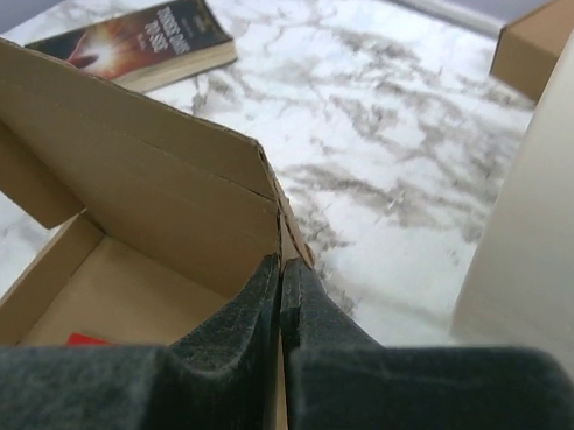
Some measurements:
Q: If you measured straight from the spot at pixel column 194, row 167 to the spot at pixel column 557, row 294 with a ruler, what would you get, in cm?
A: Around 12.4 cm.
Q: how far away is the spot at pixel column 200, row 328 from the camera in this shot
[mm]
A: Around 90 mm.
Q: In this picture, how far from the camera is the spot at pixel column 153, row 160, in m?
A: Around 0.181 m.
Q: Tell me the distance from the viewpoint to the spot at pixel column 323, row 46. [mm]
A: Around 478 mm.
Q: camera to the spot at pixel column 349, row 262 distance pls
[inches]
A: Around 12.7 in.
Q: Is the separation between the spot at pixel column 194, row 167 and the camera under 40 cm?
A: Yes.
